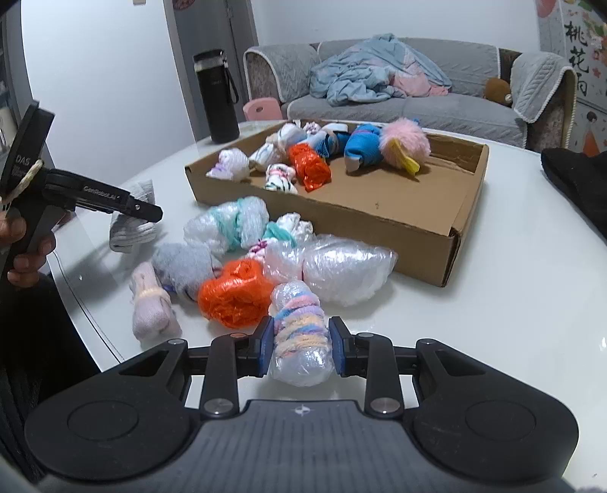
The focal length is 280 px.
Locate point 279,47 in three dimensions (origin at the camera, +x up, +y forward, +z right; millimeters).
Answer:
(1192, 1282, -123)

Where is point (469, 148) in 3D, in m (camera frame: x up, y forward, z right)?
(0.141, 0.301, 0.219)

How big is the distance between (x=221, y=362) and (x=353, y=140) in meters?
0.324

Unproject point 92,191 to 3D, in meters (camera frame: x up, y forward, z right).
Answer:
(0.057, 0.192, -0.182)

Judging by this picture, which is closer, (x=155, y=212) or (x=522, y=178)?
(x=155, y=212)

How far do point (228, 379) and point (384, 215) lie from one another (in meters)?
0.231

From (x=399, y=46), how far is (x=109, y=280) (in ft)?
5.858

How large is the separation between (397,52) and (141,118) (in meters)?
1.480

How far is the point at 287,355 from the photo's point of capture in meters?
0.116

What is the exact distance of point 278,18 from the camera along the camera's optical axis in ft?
5.126

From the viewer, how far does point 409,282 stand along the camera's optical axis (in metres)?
0.201

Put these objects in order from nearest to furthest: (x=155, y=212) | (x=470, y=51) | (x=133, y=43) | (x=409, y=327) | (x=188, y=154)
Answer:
(x=409, y=327)
(x=155, y=212)
(x=188, y=154)
(x=133, y=43)
(x=470, y=51)

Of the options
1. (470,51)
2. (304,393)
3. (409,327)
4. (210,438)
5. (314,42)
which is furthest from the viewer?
(314,42)

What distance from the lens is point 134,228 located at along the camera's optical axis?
0.250 metres

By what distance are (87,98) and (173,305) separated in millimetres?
1397

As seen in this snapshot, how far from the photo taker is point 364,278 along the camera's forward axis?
0.563 ft

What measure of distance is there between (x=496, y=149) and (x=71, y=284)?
70.0 centimetres

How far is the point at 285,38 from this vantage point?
65.33 inches

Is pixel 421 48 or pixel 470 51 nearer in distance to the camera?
pixel 470 51

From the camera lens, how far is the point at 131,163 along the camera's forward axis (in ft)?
4.069

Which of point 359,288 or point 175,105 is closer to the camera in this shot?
point 359,288

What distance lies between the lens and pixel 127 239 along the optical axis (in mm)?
246

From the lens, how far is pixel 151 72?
44.78 inches
